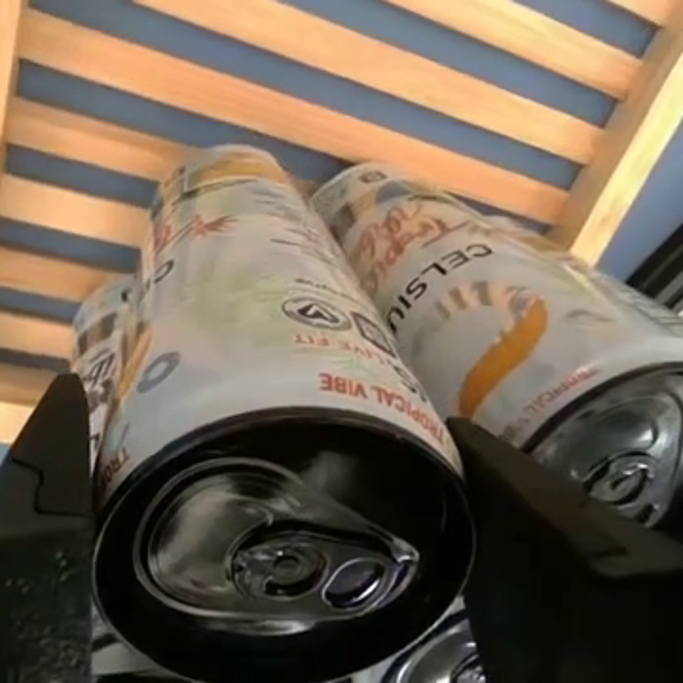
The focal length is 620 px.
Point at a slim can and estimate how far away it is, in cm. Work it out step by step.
Location: (285, 530)
Endpoints: (114, 413), (437, 413)
Apparent size = 437 − 114 = 323 px
True size ≈ 4.9 cm
Depth = focal length × true size ÷ apparent size = 620 × 4.9 ÷ 323 = 9.4 cm
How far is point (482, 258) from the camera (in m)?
0.15
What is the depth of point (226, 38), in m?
0.20
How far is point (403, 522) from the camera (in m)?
0.09
